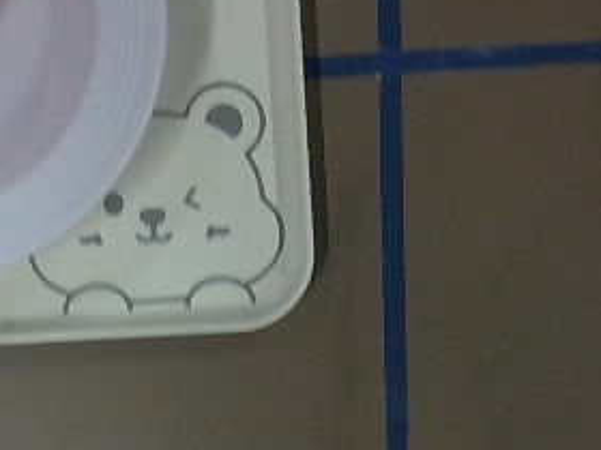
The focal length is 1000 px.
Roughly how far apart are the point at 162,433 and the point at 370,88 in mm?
181

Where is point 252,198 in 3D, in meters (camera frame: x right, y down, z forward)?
(-0.022, -0.012, 0.446)

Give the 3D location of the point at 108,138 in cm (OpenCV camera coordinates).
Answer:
(-8.4, -3.8, 43.9)

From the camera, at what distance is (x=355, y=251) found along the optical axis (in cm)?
44.9

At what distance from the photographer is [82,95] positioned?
0.439 m

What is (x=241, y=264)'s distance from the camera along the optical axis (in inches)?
17.55

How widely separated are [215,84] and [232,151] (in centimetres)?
3.0

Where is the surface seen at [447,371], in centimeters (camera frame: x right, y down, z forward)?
(6.6, 6.6, 45.0)

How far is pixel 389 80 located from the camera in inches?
17.63

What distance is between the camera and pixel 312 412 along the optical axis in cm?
44.9

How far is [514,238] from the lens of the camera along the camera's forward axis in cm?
45.0

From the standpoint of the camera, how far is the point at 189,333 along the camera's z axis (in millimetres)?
446

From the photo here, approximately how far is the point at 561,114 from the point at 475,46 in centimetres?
4.8

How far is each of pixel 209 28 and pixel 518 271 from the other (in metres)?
0.173

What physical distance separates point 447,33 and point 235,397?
18.6 centimetres

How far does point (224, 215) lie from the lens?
0.446m

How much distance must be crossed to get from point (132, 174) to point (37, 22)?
0.077 meters

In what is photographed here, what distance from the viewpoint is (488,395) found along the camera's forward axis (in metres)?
0.451
